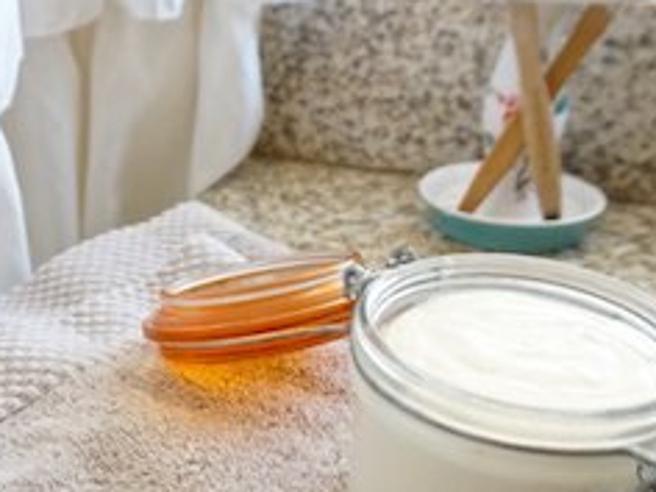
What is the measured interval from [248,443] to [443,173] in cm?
35

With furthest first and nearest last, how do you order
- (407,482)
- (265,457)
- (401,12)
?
(401,12), (265,457), (407,482)

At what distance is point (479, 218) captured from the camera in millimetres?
690

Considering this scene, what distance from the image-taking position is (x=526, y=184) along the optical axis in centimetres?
71

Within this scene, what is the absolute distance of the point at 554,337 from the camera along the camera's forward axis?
398mm

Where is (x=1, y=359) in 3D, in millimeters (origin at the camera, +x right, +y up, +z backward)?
(-151, -53, -479)

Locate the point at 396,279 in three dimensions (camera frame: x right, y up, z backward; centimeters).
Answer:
(3, -1, -43)

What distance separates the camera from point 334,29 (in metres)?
0.79

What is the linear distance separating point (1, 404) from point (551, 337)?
0.76 feet

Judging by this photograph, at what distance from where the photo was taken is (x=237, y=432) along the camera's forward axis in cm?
46

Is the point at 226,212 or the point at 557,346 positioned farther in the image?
the point at 226,212

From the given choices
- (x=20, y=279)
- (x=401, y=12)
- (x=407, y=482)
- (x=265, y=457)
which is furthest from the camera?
(x=401, y=12)

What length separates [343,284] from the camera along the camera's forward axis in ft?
1.64

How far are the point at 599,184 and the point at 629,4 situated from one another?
0.46ft

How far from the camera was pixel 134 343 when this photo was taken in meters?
0.51

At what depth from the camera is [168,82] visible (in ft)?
2.50

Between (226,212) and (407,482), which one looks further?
(226,212)

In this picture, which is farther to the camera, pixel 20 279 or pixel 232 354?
pixel 20 279

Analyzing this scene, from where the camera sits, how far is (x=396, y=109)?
31.3 inches

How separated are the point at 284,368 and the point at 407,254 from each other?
0.27 ft

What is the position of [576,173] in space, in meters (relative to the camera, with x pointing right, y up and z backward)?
(0.17, 0.05, -0.78)

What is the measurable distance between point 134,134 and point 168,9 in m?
0.12

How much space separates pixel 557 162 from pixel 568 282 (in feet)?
0.86
